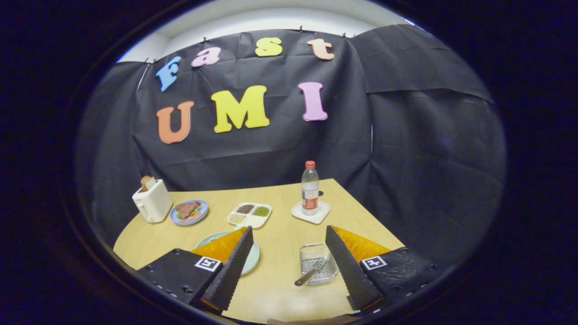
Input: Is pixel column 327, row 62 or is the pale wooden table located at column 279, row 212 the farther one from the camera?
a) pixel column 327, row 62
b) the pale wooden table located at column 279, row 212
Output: a)
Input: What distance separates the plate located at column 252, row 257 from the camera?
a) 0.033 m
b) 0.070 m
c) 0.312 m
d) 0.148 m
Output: c)
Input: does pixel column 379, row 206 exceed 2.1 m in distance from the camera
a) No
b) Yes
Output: a)
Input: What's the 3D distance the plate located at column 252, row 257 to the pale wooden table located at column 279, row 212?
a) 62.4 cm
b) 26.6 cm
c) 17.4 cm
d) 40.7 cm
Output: b)
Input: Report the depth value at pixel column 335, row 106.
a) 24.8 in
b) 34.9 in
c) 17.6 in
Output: b)
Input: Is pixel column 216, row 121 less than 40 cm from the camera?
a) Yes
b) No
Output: b)
